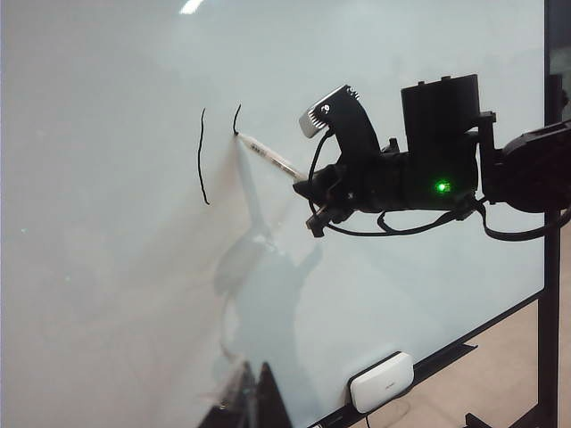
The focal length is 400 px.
Q1. lateral offset of the large glossy white whiteboard at (107, 294) from the end effector's fingertips. I need it in centimetres.
A1. 21.5 cm to the left

Q2. How far is the large glossy white whiteboard at (107, 294) in front of your fingers, counting only the gripper's forward direction? I need it in centimetres.
A2. 31.1 cm

